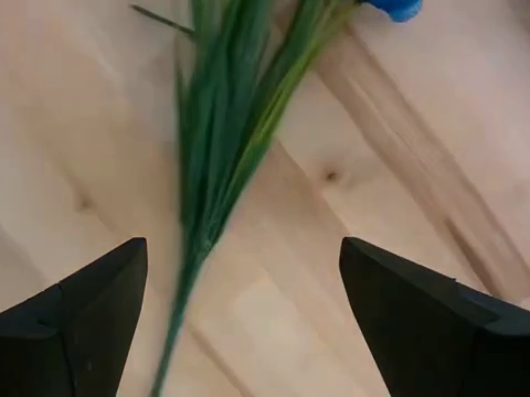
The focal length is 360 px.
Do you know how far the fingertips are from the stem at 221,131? 0.067 meters.
